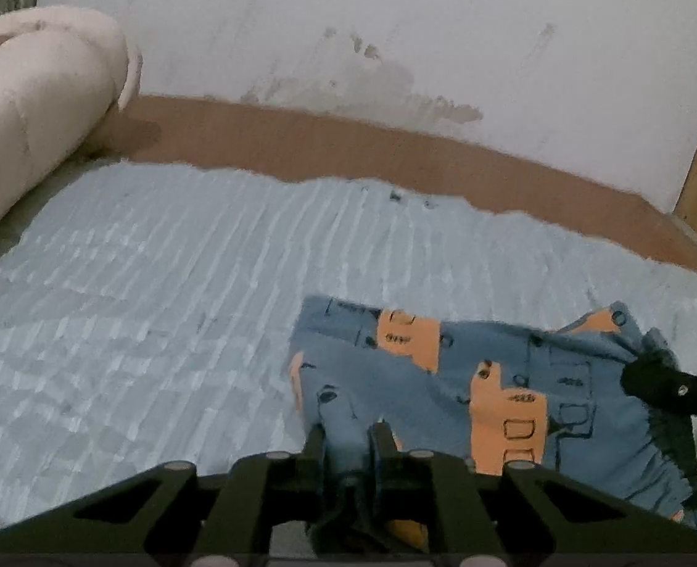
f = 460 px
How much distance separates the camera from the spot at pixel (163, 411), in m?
0.218 m
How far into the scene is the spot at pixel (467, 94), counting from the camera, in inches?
46.1 in
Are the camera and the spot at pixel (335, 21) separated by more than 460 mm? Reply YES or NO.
YES
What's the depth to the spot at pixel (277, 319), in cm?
30.3 cm
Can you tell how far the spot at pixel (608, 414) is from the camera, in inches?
7.8 in
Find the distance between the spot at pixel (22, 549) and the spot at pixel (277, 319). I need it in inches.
10.0 in
